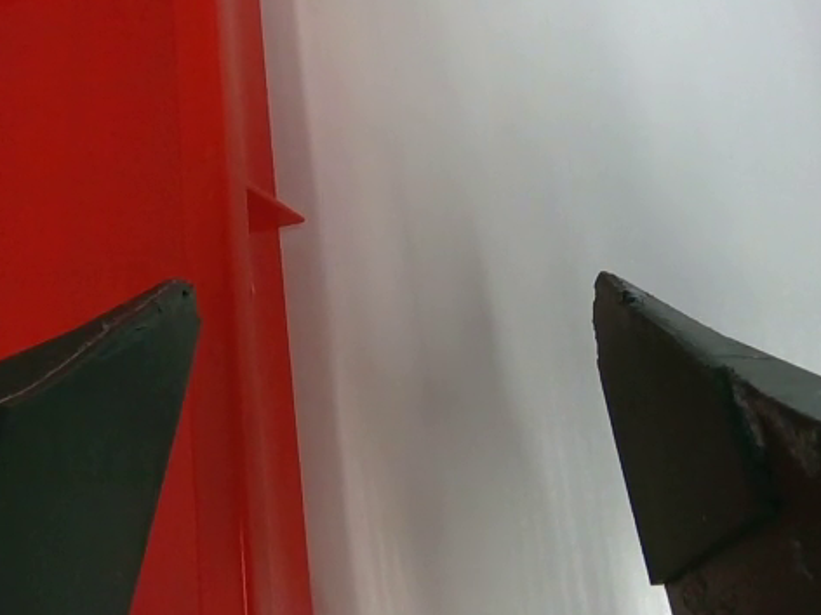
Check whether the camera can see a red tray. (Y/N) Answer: Y
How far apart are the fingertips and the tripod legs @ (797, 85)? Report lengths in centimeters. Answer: I can't see the tripod legs here.
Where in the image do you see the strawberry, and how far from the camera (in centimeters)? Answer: I don't see a strawberry.
